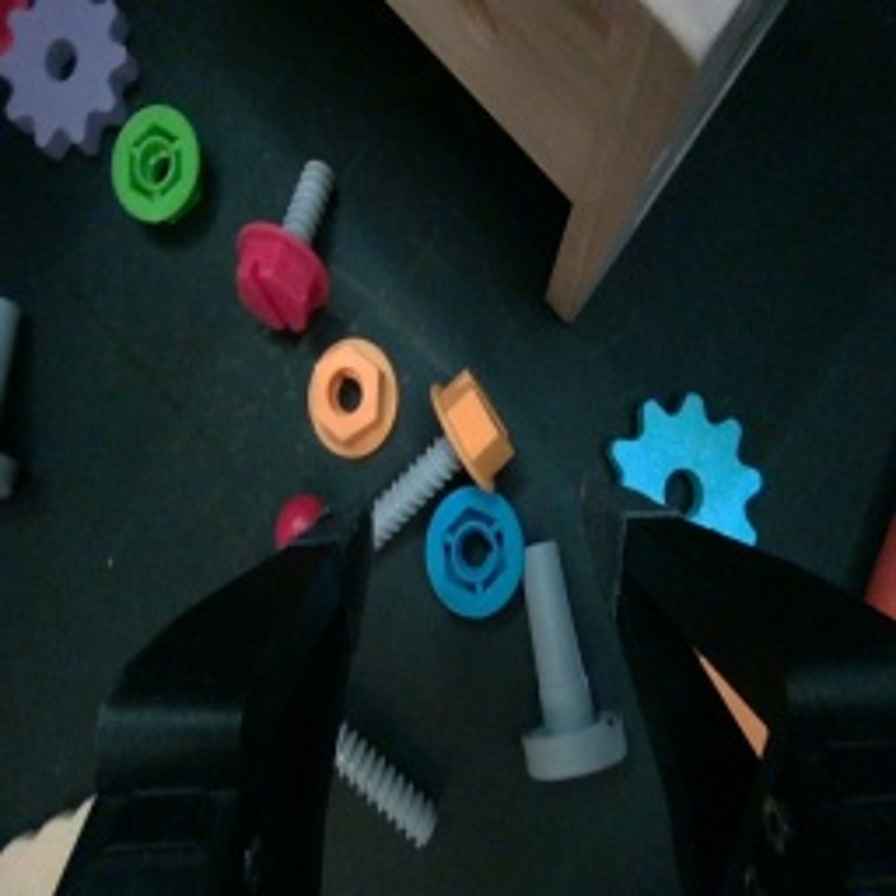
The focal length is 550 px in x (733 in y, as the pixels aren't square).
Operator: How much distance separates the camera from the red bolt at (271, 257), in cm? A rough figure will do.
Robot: 15
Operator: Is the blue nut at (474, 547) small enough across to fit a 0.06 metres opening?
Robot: Yep.
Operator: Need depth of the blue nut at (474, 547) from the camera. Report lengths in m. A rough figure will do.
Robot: 0.17
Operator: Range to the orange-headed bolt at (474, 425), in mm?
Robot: 149
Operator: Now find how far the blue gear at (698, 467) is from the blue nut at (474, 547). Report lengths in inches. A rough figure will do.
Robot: 3
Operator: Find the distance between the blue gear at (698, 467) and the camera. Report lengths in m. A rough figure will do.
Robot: 0.17
